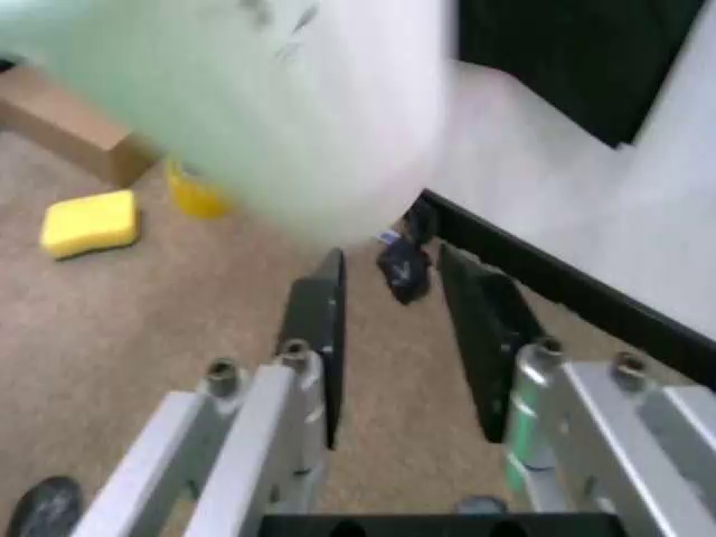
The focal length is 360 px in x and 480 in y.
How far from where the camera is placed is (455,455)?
0.401 m

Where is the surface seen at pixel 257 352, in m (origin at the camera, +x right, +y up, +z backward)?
(-0.119, -0.076, -0.450)

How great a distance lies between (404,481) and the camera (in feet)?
1.263

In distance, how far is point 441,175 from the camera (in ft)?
1.706

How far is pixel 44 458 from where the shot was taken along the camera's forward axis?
37.1cm

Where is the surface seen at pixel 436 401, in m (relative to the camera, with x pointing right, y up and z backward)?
(0.099, -0.116, -0.433)

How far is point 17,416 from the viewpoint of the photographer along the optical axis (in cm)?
39.1

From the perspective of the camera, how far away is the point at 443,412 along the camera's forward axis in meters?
0.426

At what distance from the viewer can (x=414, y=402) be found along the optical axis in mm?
431

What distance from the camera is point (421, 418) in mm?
420

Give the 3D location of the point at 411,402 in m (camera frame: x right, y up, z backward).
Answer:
(0.068, -0.117, -0.431)

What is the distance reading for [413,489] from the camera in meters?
0.381
